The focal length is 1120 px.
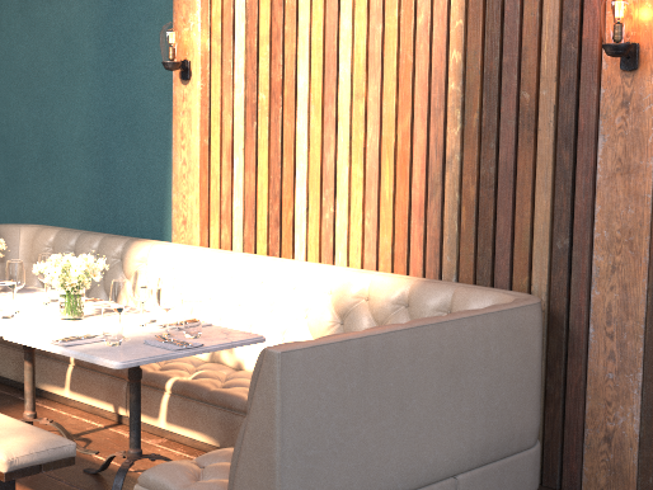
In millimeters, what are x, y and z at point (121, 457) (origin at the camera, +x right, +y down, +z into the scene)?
(-882, 915, 4795)

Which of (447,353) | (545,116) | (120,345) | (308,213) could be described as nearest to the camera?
(447,353)

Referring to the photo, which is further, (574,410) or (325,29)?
(325,29)

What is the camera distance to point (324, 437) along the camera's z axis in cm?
370

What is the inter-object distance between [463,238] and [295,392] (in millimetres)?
1796

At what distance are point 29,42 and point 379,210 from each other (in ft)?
10.9

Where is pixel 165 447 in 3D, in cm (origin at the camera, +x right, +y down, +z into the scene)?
(-77, 97, 537)

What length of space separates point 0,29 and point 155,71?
1777mm

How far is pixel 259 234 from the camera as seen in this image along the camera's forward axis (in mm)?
6063

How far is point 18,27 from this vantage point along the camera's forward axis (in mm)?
7658

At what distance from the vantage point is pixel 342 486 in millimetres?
3778

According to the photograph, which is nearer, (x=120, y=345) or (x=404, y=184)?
(x=120, y=345)

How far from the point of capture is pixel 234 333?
15.6ft

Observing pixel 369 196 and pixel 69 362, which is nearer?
pixel 369 196

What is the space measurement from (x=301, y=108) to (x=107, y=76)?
70.1 inches

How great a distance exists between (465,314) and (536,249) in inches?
30.3

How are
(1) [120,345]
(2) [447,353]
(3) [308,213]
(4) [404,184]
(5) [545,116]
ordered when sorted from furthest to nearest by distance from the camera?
(3) [308,213]
(4) [404,184]
(5) [545,116]
(1) [120,345]
(2) [447,353]

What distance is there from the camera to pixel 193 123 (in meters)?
6.39

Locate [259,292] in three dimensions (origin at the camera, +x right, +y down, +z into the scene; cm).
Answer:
(-34, 24, 576)

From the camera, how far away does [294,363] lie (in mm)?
3571

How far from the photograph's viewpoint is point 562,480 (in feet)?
16.1

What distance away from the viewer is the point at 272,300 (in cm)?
569

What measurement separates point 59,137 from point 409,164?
303cm
